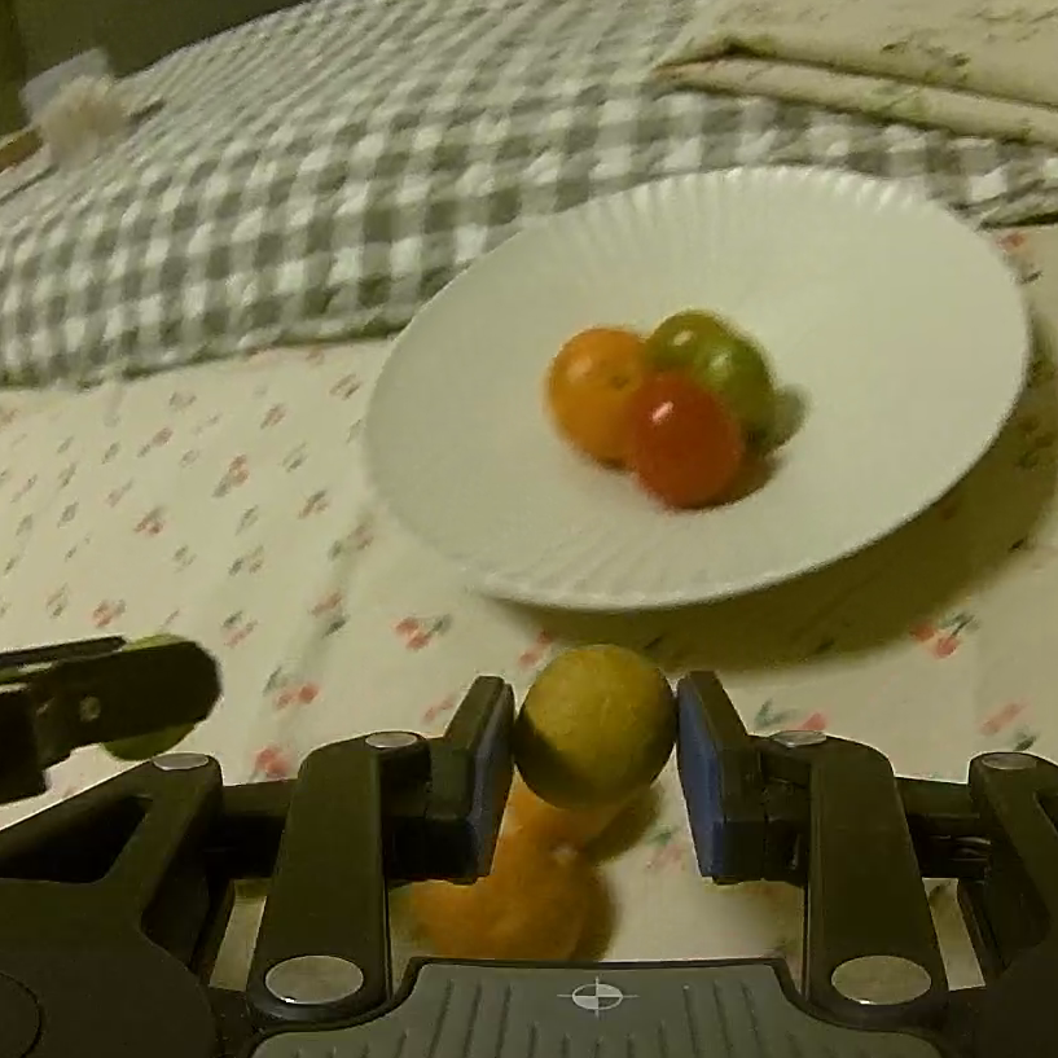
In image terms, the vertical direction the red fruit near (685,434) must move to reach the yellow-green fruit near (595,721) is down.
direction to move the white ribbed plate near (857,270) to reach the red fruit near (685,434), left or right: left
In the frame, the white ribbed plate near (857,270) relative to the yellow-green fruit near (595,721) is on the right.
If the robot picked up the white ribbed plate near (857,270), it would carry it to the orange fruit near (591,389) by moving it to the left in the frame.
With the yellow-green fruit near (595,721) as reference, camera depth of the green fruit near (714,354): farther.
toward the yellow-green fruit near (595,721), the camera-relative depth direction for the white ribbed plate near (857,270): closer
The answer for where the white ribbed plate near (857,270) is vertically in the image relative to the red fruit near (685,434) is up.
